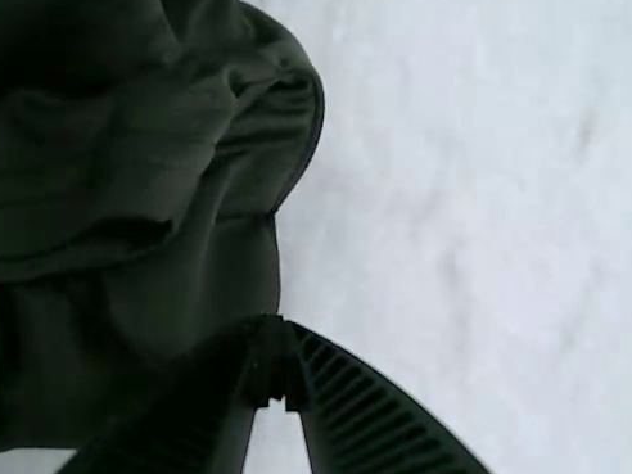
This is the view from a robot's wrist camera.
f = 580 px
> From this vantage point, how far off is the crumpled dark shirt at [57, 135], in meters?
Around 0.111 meters.
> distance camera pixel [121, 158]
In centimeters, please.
Somewhere near 10.8 centimeters.
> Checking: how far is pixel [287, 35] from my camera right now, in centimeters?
Roughly 13.3 centimeters from the viewpoint.
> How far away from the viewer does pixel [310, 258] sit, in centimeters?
It's about 13.9 centimeters away.
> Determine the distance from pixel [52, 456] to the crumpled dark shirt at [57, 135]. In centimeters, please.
8.0 centimeters or so.
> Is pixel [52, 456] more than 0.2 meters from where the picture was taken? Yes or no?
No
